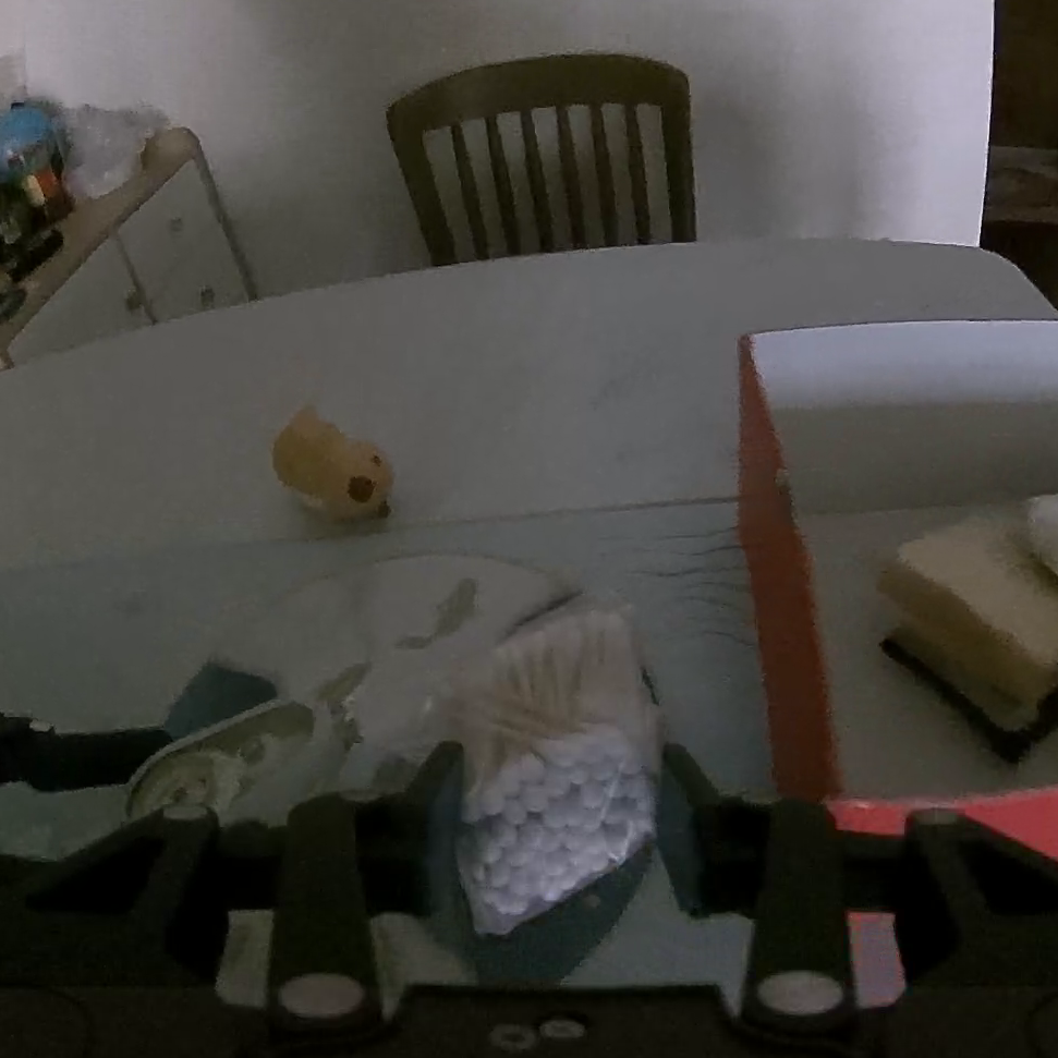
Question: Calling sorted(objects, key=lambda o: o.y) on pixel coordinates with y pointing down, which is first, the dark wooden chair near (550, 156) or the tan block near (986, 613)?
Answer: the dark wooden chair

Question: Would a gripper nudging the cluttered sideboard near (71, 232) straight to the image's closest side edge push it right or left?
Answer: left

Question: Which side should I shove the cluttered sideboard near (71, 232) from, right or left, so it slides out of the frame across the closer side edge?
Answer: right

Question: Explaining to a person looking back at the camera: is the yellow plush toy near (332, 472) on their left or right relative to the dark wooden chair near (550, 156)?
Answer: right

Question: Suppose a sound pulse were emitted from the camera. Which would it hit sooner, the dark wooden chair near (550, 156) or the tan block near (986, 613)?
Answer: the tan block

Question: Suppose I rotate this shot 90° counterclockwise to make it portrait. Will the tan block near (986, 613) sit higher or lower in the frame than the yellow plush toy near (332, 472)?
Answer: higher

